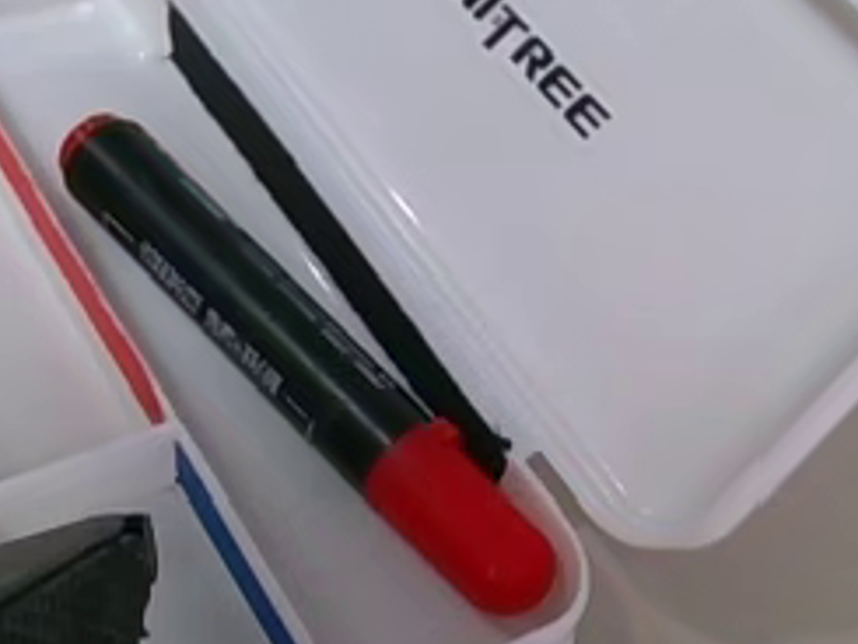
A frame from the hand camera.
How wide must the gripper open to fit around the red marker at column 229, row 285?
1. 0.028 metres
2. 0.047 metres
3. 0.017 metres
3
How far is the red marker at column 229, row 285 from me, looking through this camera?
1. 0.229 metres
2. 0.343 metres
1
